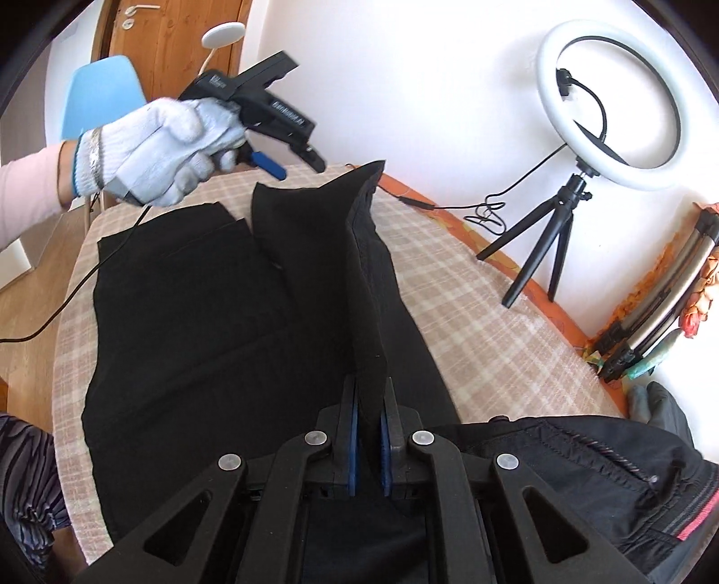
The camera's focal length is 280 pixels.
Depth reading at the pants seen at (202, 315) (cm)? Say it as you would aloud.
twenty-one centimetres
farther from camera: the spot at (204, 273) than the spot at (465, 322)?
no
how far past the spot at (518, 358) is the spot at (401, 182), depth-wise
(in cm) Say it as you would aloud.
thirty-one centimetres
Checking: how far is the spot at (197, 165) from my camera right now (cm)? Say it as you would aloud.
eighteen centimetres
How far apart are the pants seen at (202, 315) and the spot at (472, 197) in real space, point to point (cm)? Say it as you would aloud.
forty-seven centimetres
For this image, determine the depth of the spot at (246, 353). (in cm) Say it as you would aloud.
twenty centimetres
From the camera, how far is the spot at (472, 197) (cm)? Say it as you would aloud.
forty-five centimetres
